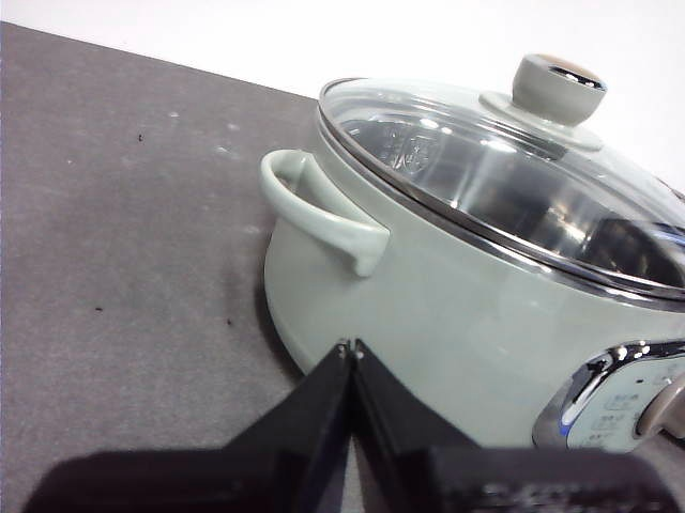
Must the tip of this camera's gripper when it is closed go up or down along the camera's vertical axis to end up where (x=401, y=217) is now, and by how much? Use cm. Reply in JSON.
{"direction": "up", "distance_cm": 4.3}

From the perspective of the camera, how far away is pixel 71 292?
28.4cm

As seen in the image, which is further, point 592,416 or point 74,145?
point 74,145

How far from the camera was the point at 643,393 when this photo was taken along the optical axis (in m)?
0.218

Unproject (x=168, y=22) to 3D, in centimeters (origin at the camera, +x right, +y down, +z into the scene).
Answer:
(-24.8, -32.0, 66.6)

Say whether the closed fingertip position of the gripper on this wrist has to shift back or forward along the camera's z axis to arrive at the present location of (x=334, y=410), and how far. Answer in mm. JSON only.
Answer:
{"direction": "back", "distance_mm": 35}

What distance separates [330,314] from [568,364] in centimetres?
10.5

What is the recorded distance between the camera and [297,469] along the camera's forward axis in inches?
2.65

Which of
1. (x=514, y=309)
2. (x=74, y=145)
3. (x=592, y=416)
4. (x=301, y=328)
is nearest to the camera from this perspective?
(x=514, y=309)

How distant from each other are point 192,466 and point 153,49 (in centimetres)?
74.5

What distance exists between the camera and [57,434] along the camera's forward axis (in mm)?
216

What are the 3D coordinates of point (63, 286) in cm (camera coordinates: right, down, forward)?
(-16.8, 1.7, 28.6)

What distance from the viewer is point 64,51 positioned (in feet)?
1.933

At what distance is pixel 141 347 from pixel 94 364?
0.082 feet

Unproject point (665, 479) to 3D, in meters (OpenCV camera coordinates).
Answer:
(0.203, 0.144, 0.313)

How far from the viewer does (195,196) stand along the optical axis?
0.413 meters

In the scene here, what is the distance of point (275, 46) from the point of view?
71.8 cm

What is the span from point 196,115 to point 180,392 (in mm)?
391

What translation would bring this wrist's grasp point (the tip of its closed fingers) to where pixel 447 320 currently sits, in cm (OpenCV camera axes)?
(4.0, -0.1, 6.4)

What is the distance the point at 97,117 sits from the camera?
477mm

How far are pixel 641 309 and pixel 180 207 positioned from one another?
1.071 feet

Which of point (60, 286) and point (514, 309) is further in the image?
point (60, 286)

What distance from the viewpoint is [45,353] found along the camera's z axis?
9.74 inches

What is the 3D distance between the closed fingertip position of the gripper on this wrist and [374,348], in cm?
8.9

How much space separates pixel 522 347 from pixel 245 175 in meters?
0.346

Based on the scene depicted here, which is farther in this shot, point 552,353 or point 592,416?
point 592,416

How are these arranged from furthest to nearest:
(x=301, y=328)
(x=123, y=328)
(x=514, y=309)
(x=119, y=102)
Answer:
(x=119, y=102) → (x=123, y=328) → (x=301, y=328) → (x=514, y=309)
